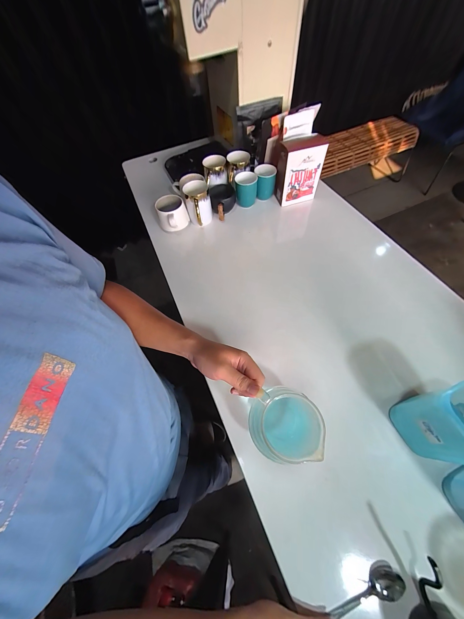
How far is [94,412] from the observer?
0.694ft

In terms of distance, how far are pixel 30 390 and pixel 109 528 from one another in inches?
8.79

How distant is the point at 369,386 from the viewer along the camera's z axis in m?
0.438

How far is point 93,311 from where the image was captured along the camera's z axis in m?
0.230

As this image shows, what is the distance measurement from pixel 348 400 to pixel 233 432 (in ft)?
0.753

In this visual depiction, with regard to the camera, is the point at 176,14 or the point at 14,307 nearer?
the point at 14,307

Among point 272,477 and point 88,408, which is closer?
point 88,408

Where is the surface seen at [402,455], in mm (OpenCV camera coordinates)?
(283, 242, 373)

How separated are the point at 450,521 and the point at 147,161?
124.1 cm

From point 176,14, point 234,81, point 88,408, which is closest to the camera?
point 88,408

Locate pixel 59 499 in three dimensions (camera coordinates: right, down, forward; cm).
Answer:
(-13.1, 14.5, 17.1)

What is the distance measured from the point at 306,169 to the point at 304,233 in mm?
196

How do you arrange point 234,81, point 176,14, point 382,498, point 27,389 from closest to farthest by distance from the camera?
point 27,389 → point 382,498 → point 176,14 → point 234,81

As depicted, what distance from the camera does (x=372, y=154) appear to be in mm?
1791

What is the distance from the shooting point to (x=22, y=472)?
14.9 centimetres

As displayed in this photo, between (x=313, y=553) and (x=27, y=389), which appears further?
(x=313, y=553)

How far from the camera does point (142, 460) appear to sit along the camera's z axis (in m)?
0.279

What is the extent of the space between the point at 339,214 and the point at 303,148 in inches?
9.05

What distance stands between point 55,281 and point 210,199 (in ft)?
1.802

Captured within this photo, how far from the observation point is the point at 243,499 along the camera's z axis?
106.6cm

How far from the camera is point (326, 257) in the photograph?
2.208 feet

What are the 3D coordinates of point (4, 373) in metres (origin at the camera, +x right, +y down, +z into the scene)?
(-0.149, 0.042, 0.147)

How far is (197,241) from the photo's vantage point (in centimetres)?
69.5
